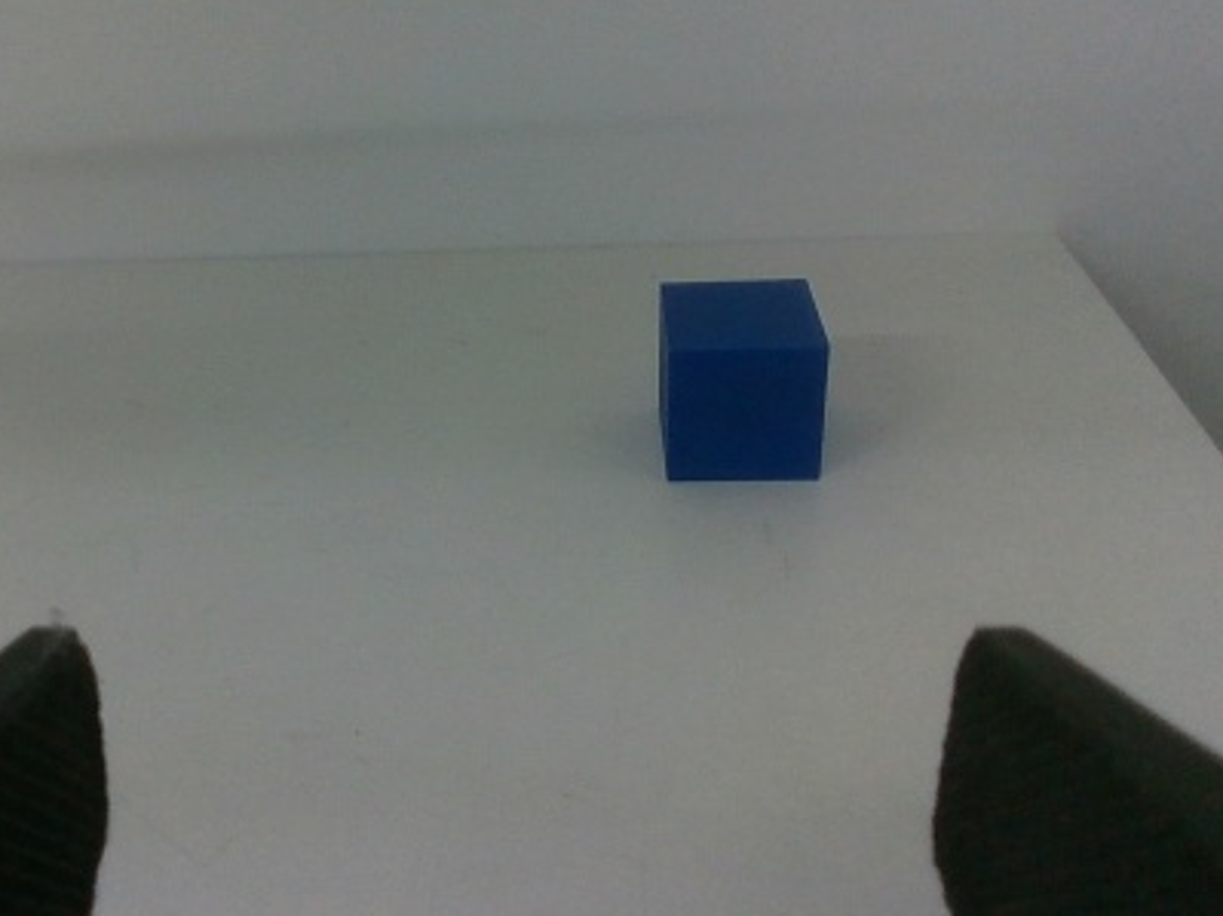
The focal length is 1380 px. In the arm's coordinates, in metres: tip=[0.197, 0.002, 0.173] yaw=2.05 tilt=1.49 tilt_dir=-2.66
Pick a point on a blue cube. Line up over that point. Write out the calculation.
Blue cube: at (746, 381)
Spot straight below the gripper: below the image
Gap right in the image ≈ 0.080 m
Gap up in the image ≈ 0.300 m
Image right, in the arm's axes = (cos(yaw), sin(yaw)) = (cos(2.05), sin(2.05)) = (-0.461, 0.887)
Image up, in the arm's axes = (-sin(yaw), cos(yaw)) = (-0.887, -0.461)
Move = gap right × image right + gap up × image up = 0.080 × (-0.461, 0.887) + 0.300 × (-0.887, -0.461) = (-0.303, -0.067) m
Goal = tip + move = (0.197, 0.002) + (-0.303, -0.067) = (-0.106, -0.065) m
Length of the move = √((-0.303)² + (-0.067)²) = 0.310 m
Lined up before moving (within 0.02 m)? 0.310 ≥ 0.02, so no
